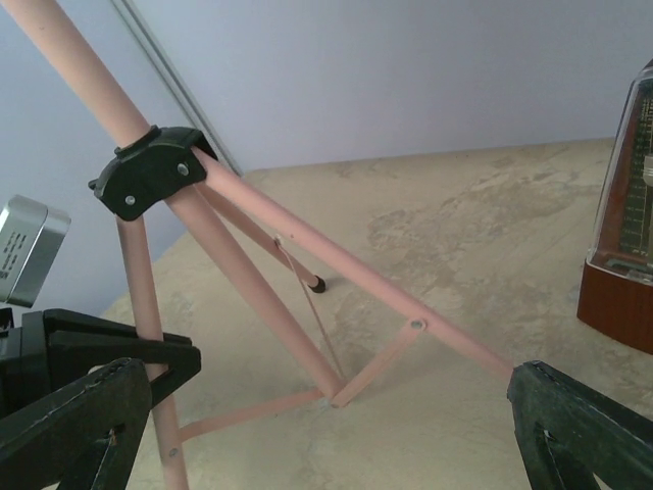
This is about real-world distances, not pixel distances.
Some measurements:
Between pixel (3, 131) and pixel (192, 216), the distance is 25.3 in.
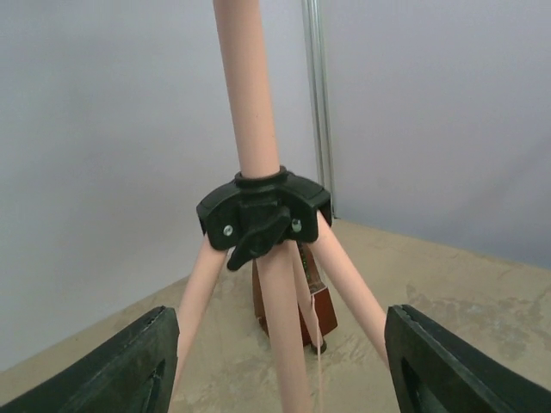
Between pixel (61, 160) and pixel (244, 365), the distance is 14.9 in.
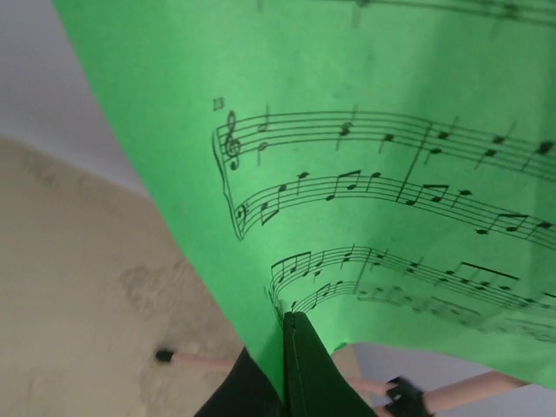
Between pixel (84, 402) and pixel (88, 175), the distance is 13.0 in.
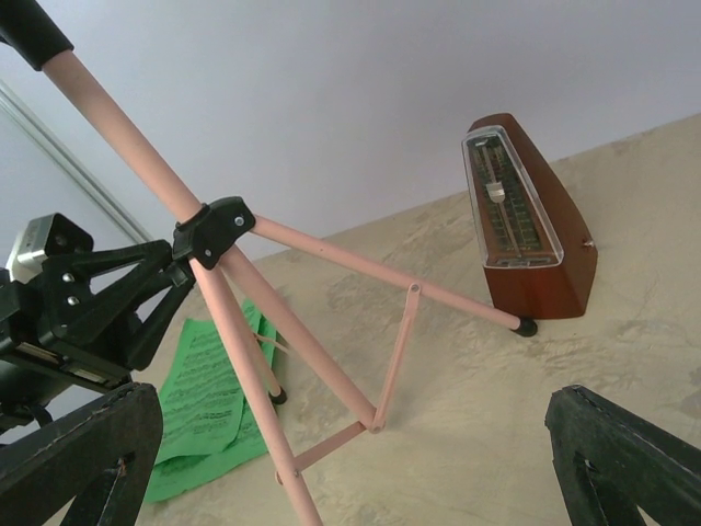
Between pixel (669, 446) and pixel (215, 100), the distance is 30.0 in.
